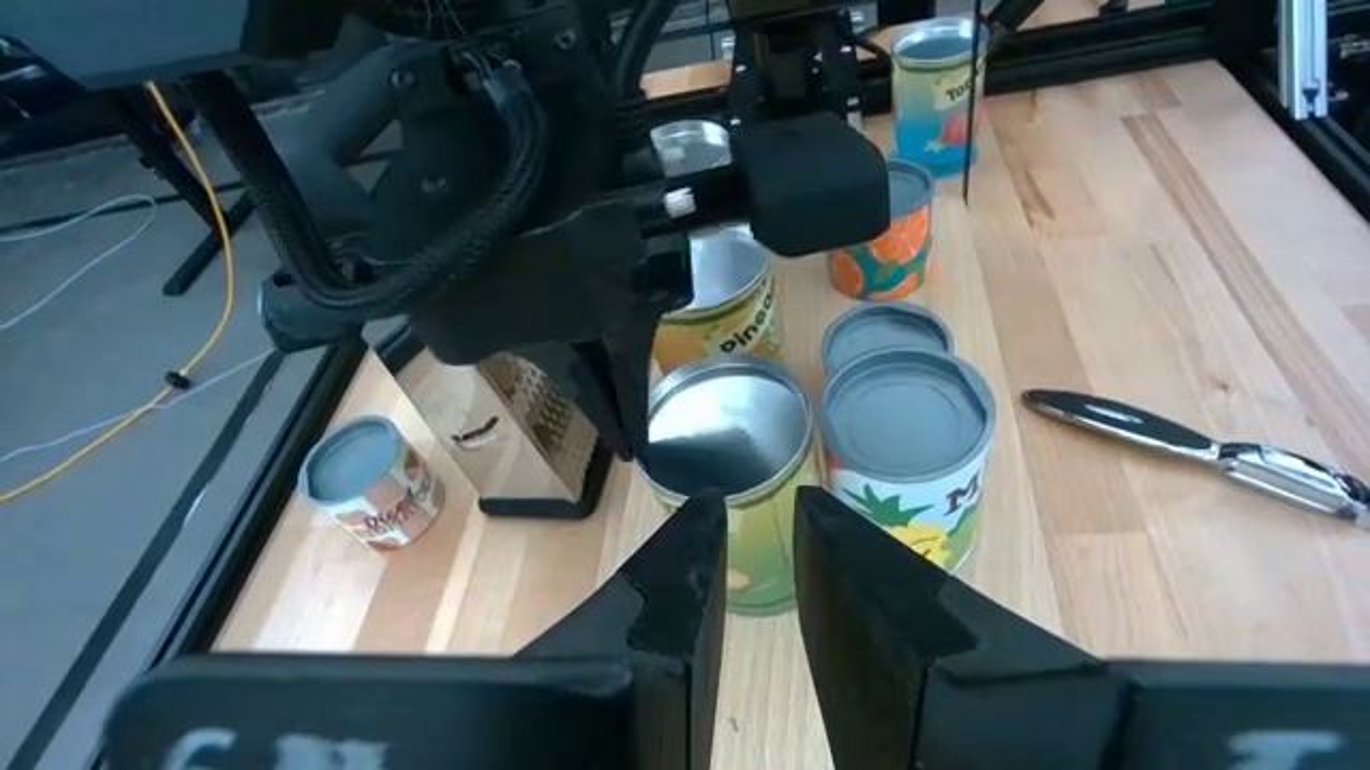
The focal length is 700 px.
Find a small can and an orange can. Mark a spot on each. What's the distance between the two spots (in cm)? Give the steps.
Small can: pixel (369, 480), depth ≈ 40.6 cm
Orange can: pixel (878, 270), depth ≈ 39.8 cm
Difference in the image plane ≈ 32.1 cm
Depth difference = 40.6 − 39.8 = 0.8 cm
Straight-line distance = √(difference in the image plane² + depth difference²) = √(32.1² + 0.8²) = 32.1 cm
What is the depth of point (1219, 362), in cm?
38.8
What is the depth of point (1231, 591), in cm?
31.0
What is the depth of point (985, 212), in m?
0.52
